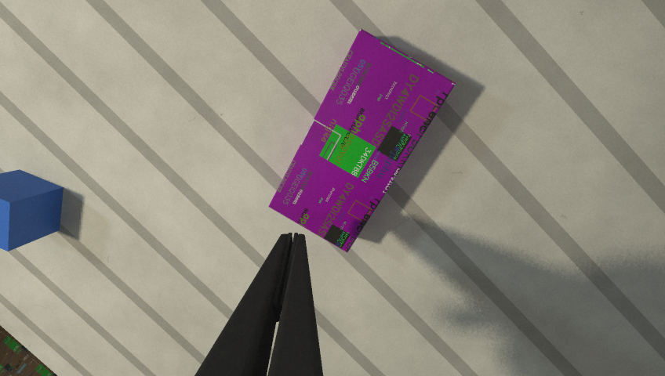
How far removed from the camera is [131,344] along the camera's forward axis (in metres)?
0.26

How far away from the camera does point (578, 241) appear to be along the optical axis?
18.6cm

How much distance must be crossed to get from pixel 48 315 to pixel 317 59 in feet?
0.95

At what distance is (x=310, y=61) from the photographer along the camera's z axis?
7.27 inches

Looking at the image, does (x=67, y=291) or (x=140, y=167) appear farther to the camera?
(x=67, y=291)

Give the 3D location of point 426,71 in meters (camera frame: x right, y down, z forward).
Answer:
(0.043, -0.053, 0.154)

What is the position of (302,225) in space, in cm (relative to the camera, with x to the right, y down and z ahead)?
(-1.6, 2.0, 18.5)

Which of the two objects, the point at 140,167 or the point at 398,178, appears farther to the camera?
the point at 140,167

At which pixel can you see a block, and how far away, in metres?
[27,208], 0.214 metres

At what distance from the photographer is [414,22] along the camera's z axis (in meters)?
0.17

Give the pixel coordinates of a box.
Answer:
(359,139)

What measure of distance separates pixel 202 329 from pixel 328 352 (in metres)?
0.09

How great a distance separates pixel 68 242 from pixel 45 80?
11.3 centimetres

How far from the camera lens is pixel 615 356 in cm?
20.0

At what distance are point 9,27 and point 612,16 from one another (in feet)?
1.09

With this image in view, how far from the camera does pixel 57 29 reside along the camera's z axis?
204mm

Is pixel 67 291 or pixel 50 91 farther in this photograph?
pixel 67 291

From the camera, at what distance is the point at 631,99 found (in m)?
0.16

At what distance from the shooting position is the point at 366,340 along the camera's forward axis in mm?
226
